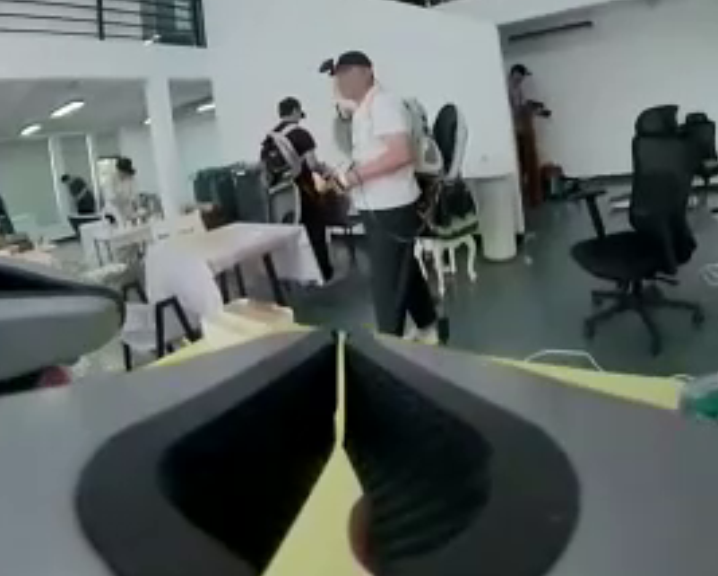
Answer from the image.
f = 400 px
the spot at <638, 300> depth: 7 feet
depth to the spot at <205, 178>: 15 feet
the spot at <30, 1>/the spot at <165, 119> closer to camera: the spot at <30, 1>
point-to-point distance the spot at <165, 119>–the spot at <638, 300>: 17 feet
the spot at <528, 222> observed depth: 14 feet
the spot at <555, 262> vs the spot at <708, 305> depth delta: 4 feet
